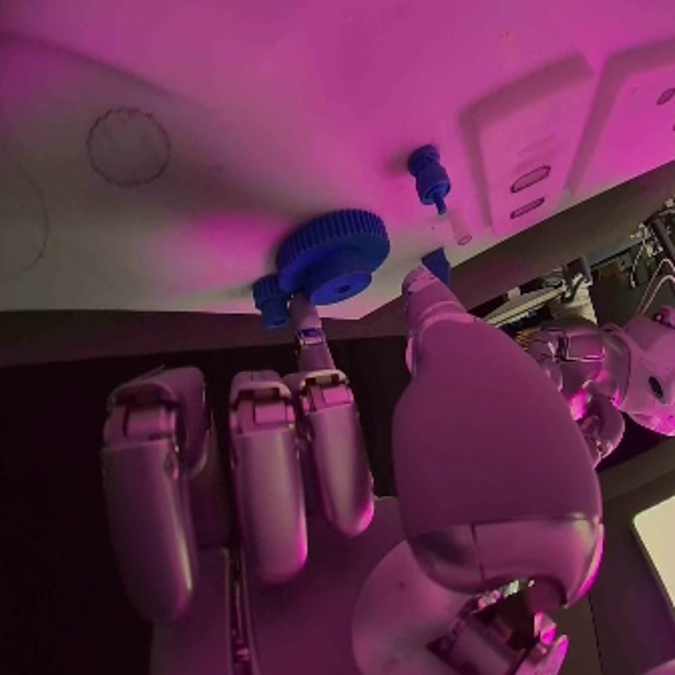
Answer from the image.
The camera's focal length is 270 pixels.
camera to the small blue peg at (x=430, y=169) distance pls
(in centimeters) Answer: Maybe 9.1 cm.
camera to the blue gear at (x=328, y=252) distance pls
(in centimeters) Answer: Maybe 12.2 cm.
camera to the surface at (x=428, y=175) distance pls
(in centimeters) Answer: Maybe 9.1 cm.
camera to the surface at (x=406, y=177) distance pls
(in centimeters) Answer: Maybe 10.6 cm.
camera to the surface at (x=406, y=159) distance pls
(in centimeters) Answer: Maybe 9.6 cm.
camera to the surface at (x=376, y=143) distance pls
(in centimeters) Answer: Maybe 8.5 cm.
